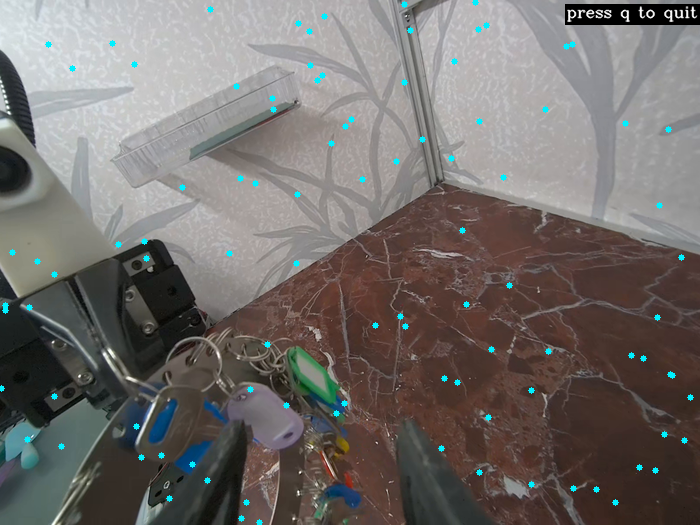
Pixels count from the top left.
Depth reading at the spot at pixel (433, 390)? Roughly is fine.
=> The spot at pixel (433, 390) sits about 40 centimeters away.
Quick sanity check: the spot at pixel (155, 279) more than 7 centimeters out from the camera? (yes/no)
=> Yes
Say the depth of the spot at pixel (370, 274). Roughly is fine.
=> Around 63 centimeters.
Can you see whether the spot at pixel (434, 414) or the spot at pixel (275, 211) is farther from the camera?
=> The spot at pixel (275, 211) is farther.
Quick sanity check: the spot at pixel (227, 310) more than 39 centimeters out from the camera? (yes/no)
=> Yes
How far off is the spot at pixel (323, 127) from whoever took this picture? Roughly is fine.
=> Its depth is about 71 centimeters.
